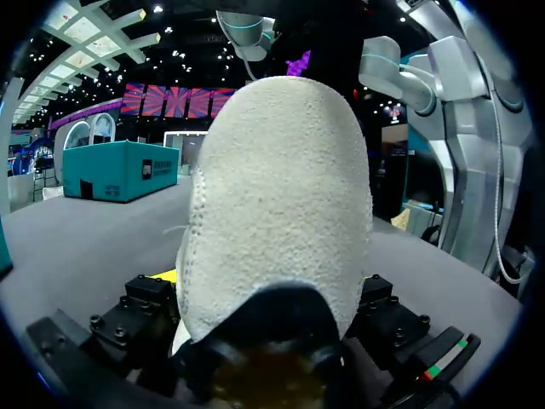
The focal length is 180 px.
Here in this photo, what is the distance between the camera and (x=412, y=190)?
1008 millimetres

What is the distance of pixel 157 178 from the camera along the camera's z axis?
479 mm

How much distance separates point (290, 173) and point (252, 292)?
1.41 inches

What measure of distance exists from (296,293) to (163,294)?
2.24 inches

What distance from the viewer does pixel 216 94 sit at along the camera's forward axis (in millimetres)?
5114

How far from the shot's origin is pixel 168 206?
348mm

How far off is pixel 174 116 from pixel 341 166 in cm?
610.3

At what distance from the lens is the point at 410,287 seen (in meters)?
0.13

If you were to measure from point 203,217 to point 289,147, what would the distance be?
1.32 inches

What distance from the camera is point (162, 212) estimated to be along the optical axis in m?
0.30

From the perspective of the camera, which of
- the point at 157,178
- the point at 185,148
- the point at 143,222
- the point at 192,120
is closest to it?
the point at 143,222

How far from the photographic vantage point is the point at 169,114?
454.1cm

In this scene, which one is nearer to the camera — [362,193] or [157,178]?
[362,193]

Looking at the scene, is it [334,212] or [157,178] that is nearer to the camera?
[334,212]

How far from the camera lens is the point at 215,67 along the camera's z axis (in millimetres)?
4635

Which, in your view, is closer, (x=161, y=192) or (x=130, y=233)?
(x=130, y=233)

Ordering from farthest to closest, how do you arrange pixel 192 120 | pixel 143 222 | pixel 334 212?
pixel 192 120
pixel 143 222
pixel 334 212

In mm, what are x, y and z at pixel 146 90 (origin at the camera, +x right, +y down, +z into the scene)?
(-3737, -3517, 3834)

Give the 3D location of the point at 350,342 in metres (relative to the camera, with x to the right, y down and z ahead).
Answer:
(0.053, 0.087, 0.079)

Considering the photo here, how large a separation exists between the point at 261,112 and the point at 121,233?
9.83 inches

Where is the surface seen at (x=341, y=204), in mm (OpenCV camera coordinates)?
(23, 0, 52)

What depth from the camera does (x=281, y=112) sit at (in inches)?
2.15

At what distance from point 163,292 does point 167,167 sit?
59.2cm
